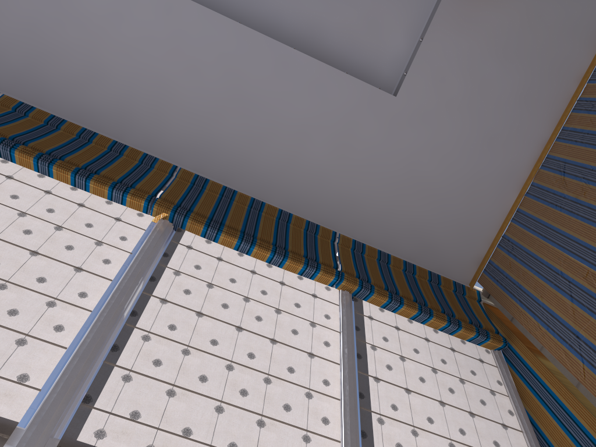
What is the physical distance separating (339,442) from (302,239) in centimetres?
193

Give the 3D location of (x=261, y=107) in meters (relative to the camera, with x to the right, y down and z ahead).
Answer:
(-0.42, -1.06, 4.49)

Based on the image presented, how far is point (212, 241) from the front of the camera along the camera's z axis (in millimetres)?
3957

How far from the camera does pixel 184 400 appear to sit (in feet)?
8.78

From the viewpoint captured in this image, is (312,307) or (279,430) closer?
(279,430)

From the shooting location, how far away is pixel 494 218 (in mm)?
4896

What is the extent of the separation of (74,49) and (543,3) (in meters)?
3.97

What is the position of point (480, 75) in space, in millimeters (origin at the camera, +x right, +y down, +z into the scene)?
(1503, -1343, 4529)

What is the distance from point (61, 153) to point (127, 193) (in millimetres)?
641

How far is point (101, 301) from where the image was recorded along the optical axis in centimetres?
583

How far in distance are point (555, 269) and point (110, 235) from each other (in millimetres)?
3274

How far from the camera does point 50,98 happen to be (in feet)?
14.3

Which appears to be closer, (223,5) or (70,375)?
(70,375)

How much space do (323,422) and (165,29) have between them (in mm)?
3316

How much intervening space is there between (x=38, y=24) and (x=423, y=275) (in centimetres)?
395

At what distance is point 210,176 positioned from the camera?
4624 mm

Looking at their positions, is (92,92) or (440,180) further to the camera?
(440,180)

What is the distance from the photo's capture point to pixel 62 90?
435cm

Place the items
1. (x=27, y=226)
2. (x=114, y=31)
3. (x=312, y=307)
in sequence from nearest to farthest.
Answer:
(x=27, y=226), (x=312, y=307), (x=114, y=31)

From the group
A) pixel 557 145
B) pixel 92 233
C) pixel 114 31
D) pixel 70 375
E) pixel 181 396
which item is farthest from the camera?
pixel 557 145

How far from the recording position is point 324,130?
15.0ft

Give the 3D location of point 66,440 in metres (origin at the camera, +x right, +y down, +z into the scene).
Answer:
(-1.05, 0.92, 2.25)

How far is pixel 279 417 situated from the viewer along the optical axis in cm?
285
